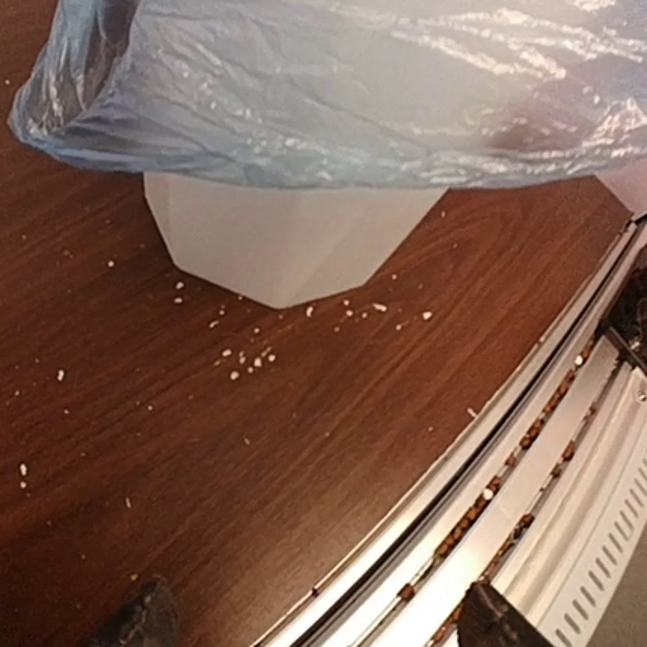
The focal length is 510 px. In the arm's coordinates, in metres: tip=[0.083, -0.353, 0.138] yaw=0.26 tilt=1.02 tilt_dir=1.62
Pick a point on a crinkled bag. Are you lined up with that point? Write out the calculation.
Crinkled bag: at (248, 79)
Where the gripper would land if lowered vertically: (222, 621)
Error right in the picture: about -0.031 m (measured in the arm's xy plane; from this camera angle, the point appears right of the landing spot)
Error up in the picture: about 0.124 m
Picture right, in the arm's axes = (cos(yaw), sin(yaw)) = (cos(0.26), sin(0.26)) = (0.966, 0.257)
Picture up, in the arm's axes = (-sin(yaw), cos(yaw)) = (-0.257, 0.966)
Move = error right * picture right + error up * picture up = -0.031 * (0.966, 0.257) + 0.124 * (-0.257, 0.966) = (-0.062, 0.112) m
Target = tip + move = (0.083, -0.353) + (-0.062, 0.112) = (0.021, -0.241) m
Distance to move = sqrt((-0.062)^2 + 0.112^2) = 0.128 m
Lined up (within 0.02 m)? 0.128 >= 0.02, so no
